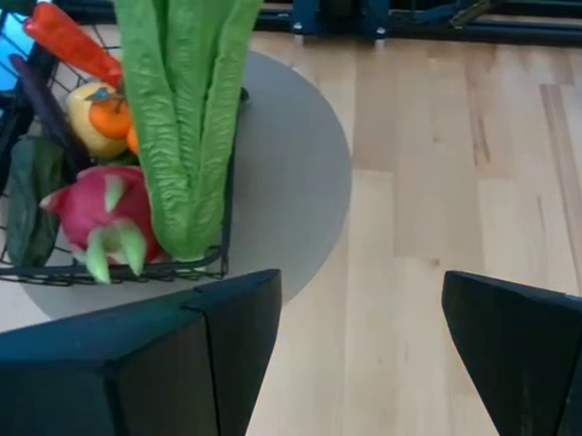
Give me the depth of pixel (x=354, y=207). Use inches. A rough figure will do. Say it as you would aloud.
seventeen inches
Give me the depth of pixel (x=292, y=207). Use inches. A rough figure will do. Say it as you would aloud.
seventeen inches
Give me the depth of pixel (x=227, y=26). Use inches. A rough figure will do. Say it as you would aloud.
nine inches
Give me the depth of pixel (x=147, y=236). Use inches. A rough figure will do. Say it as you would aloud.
fourteen inches
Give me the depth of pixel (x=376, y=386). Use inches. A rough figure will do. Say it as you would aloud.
fourteen inches
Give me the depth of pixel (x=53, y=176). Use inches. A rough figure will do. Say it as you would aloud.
fifteen inches
